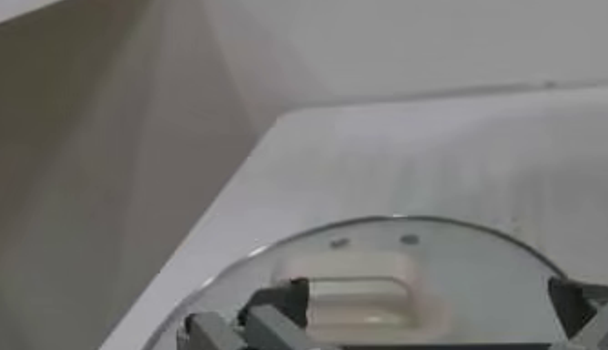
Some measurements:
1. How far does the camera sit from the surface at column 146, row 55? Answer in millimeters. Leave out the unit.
780
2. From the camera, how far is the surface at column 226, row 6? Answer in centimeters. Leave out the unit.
72.3
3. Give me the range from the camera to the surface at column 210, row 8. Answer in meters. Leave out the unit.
0.730
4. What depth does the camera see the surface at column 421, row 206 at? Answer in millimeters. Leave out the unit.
493
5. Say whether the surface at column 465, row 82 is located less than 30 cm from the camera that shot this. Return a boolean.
false
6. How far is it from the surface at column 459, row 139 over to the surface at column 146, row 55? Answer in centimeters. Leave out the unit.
41.6
